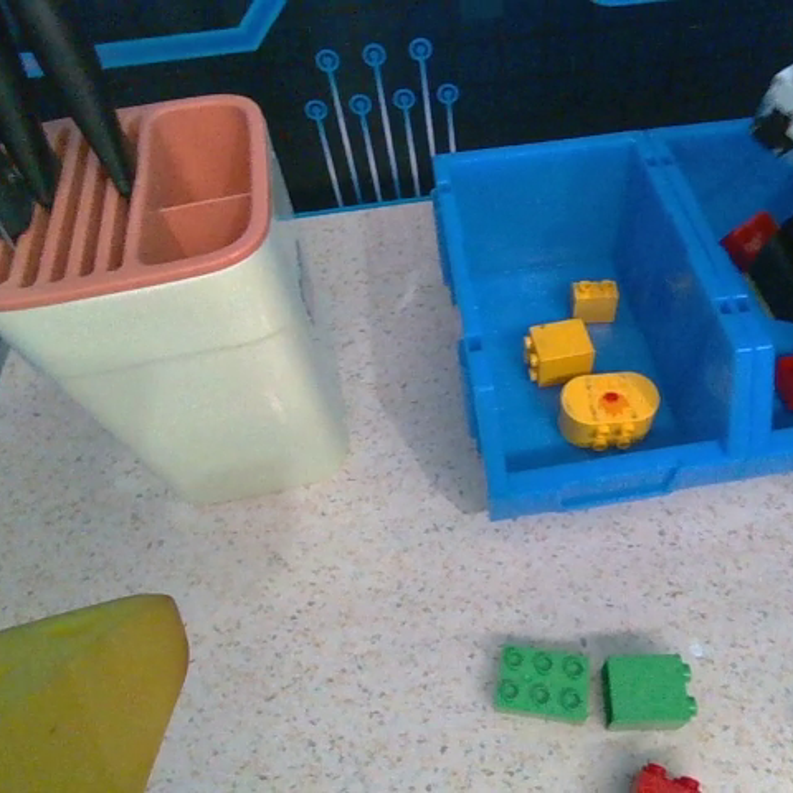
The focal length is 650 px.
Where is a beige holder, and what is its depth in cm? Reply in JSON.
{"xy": [179, 347], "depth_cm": 29.4}
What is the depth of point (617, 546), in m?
0.399
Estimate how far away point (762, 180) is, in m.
0.490
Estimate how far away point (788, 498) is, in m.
0.413
